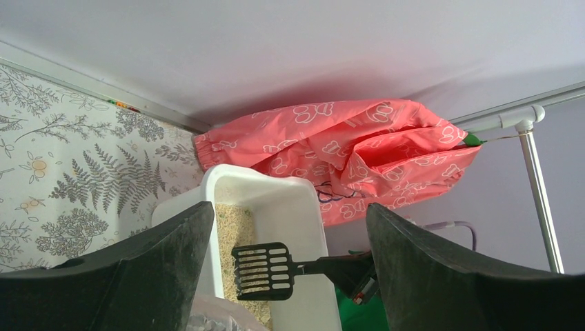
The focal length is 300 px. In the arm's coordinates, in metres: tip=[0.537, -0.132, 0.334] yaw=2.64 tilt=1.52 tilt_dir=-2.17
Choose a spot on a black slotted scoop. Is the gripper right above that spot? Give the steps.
Black slotted scoop: at (267, 269)
Going straight down, the gripper lands at: (6, 280)
Error right in the image ~ 0.333 m
Error up in the image ~ 0.079 m
Image right, in the arm's axes = (cos(yaw), sin(yaw)) = (cos(2.64), sin(2.64)) = (-0.877, 0.481)
Image up, in the arm's axes = (-sin(yaw), cos(yaw)) = (-0.481, -0.877)
Move = error right * image right + error up * image up = 0.333 * (-0.877, 0.481) + 0.079 * (-0.481, -0.877) = (-0.330, 0.091) m
Target = tip + move = (0.537, -0.132) + (-0.330, 0.091) = (0.207, -0.041) m
Length of the move = sqrt((-0.330)**2 + 0.091**2) = 0.342 m
Lined up (within 0.02 m)? 0.342 >= 0.02, so no
